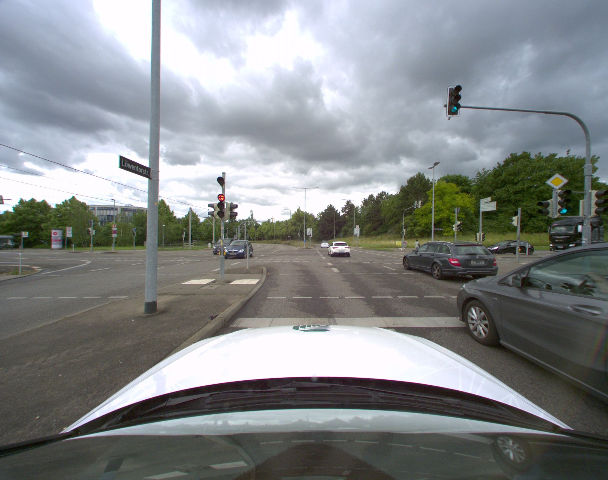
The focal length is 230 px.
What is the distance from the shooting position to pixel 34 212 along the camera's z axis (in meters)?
53.2

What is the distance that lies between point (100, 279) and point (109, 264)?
8056 millimetres

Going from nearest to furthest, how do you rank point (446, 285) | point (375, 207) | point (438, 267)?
point (446, 285) → point (438, 267) → point (375, 207)

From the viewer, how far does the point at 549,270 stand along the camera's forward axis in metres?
2.39

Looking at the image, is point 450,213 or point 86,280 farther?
point 450,213

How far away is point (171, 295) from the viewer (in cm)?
611

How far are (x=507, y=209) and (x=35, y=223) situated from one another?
104m

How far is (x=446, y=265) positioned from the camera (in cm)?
804

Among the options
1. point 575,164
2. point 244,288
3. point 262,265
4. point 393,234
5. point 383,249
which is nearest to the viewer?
point 244,288

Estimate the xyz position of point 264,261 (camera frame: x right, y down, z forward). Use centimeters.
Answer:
(-318, 163, 1646)

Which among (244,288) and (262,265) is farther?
(262,265)

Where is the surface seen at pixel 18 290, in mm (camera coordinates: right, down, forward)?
(-9142, 1618, 7180)

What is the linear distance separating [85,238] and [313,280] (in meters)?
57.7

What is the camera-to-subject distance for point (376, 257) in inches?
764

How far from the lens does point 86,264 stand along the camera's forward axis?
15415mm

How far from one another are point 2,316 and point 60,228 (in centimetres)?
6608

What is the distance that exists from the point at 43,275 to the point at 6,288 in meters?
4.38

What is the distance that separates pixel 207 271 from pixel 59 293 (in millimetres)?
5020

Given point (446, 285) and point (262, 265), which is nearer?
point (446, 285)

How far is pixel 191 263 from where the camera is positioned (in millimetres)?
15102

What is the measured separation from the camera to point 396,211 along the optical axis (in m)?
57.9

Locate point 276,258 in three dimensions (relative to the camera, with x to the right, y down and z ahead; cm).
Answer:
(-268, 166, 1918)

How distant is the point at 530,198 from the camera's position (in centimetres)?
4123
